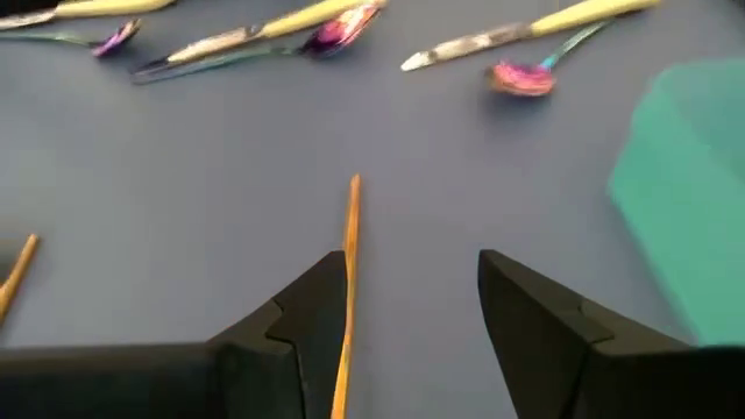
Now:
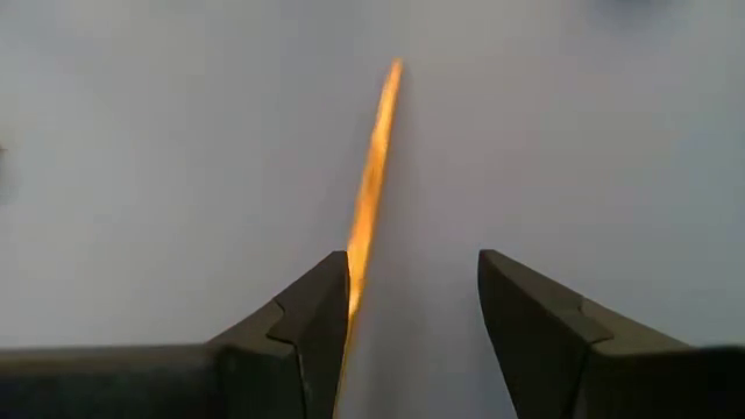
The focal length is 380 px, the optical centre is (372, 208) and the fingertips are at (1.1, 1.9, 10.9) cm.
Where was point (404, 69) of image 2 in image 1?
[362, 179]
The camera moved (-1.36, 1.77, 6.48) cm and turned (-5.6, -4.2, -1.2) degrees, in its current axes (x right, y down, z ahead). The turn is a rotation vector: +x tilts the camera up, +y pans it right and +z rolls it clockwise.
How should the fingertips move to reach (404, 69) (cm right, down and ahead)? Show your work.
Same point in image 1: (362, 179)
Lens distortion: small
Without the rotation = (362, 179) rotated by (5.6, 4.2, 1.2) degrees = (391, 141)
Shift in y = 141 - 69 = 72 px
Pixels from centre = 141 - 208 = -67 px
Depth = (focal length × move down - pixels from centre × move ahead) / shift = (380 × 1.77 - (-67) × 6.48) / 72 = (672.6 - (-434.16)) / 72 = 1106.76 / 72 = 15.4 cm
Right of the camera = (x - centre x) × depth / focal length = (404 - 372) × 15.4 / 380 = 1.3 cm
Down from the camera = (y - centre y) × depth / focal length = (69 - 208) × 15.4 / 380 = -5.6 cm
From the fingertips = (right, down, depth) - fingertips = (1.3, -5.6, 15.4) - (1.1, 1.9, 10.9) = (0.2, -7.5, 4.5) cm
Between the fingers? no
